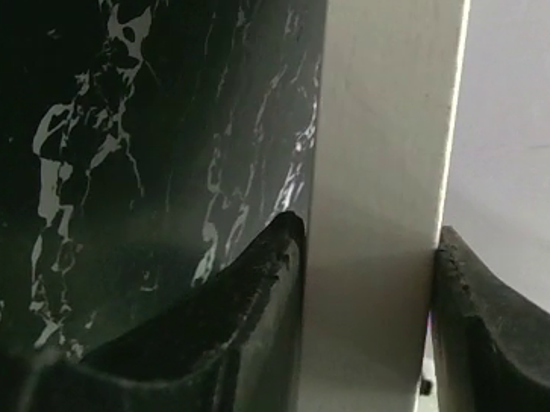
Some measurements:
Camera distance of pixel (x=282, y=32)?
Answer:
Its depth is about 404 millimeters.
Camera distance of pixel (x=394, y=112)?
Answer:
Its depth is about 118 millimeters.
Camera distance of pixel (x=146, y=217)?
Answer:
Its depth is about 342 millimeters.
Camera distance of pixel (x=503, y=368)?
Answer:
Its depth is about 71 millimeters.
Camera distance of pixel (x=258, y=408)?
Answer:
Its depth is about 99 millimeters.
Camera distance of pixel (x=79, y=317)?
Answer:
Its depth is about 325 millimeters.
